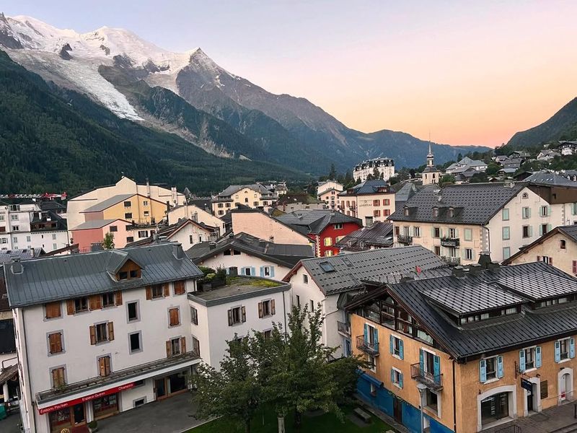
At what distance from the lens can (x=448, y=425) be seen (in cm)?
2455

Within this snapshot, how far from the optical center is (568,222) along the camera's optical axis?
5875 centimetres

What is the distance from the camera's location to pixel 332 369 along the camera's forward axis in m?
26.2

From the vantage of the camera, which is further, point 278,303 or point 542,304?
point 278,303

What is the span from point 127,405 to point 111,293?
905cm

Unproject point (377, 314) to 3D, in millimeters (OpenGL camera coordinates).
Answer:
(6357, -6975, -31031)

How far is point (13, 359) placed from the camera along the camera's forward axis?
42.3 m

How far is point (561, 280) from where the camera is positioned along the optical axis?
30.7 m

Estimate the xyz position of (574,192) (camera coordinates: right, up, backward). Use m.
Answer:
(38.91, 3.29, -59.16)

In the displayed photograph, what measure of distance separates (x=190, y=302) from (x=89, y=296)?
26.5ft

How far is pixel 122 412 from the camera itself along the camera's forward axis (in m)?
34.1

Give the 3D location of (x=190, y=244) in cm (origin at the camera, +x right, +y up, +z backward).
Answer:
(-1643, -463, -7256)

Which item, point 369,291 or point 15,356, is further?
point 15,356

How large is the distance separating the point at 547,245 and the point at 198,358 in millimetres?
34388

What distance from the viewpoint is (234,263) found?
165 feet

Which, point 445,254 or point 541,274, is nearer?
point 541,274

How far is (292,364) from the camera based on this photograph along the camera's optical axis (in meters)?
24.9

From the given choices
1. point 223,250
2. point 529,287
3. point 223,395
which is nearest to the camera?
point 223,395

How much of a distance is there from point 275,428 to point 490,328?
15.5 meters

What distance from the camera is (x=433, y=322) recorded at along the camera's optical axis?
25375 mm

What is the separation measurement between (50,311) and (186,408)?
1258cm

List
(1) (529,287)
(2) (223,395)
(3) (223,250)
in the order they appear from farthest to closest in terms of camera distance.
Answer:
(3) (223,250) → (1) (529,287) → (2) (223,395)

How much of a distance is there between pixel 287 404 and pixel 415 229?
139 feet
